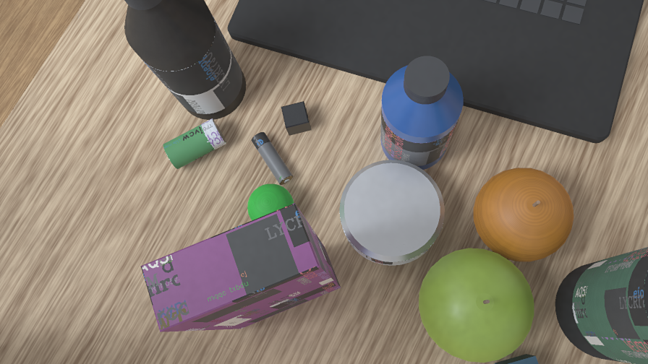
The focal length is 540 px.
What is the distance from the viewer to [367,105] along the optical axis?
49.5cm

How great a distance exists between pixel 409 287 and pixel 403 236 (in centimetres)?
5.2

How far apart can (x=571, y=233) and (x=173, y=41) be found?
352 millimetres

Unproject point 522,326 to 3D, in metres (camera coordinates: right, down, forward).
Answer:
(0.138, 0.101, 0.372)

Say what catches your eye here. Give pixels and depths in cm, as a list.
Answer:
- battery (194, 144): 47.4 cm
- block (296, 118): 47.5 cm
- box (241, 274): 28.7 cm

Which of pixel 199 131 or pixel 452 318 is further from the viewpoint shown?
pixel 199 131

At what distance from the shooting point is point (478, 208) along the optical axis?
0.42m

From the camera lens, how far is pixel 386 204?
434 millimetres

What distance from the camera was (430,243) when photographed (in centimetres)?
42.5

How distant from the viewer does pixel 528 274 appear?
0.44 meters

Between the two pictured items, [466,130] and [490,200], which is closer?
[490,200]

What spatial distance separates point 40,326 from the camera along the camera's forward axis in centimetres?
47.1

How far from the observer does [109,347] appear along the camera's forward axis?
0.46 metres

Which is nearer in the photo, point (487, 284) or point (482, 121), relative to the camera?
point (487, 284)

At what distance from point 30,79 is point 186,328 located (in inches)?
47.63

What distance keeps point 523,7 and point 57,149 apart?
1.499 ft

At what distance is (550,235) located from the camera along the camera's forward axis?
390 millimetres

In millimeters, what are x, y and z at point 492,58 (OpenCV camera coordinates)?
(152, -111, 482)
